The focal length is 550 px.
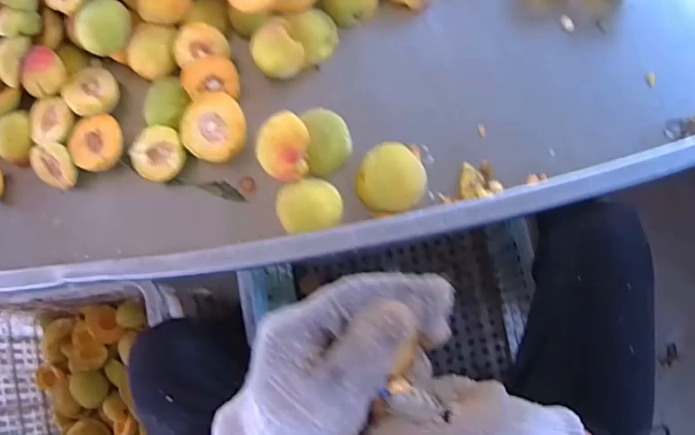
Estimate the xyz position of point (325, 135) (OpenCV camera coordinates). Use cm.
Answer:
(-2.1, -7.7, 51.7)

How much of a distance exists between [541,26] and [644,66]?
12.8 centimetres

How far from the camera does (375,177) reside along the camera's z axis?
511 mm

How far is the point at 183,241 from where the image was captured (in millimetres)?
545

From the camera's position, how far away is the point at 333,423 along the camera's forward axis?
0.250 m

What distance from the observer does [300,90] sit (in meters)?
0.571

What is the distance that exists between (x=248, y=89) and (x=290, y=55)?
8.8 centimetres

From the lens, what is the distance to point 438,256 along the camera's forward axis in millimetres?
894

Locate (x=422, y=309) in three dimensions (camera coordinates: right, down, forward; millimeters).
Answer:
(37, 46, 266)

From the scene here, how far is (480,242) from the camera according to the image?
89.5 cm

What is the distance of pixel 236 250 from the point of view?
485mm

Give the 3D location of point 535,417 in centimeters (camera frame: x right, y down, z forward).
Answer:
(10.6, 11.6, 28.4)

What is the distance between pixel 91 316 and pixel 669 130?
0.836 metres

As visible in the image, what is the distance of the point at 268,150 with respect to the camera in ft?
1.650

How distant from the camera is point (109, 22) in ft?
1.747
